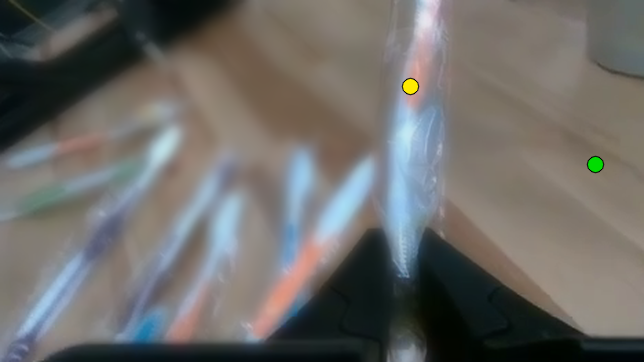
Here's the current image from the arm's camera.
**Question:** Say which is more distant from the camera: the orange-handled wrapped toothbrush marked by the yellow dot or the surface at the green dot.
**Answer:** The surface at the green dot.

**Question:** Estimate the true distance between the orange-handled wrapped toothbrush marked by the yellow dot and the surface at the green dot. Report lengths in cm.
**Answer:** Approximately 14.0 centimetres.

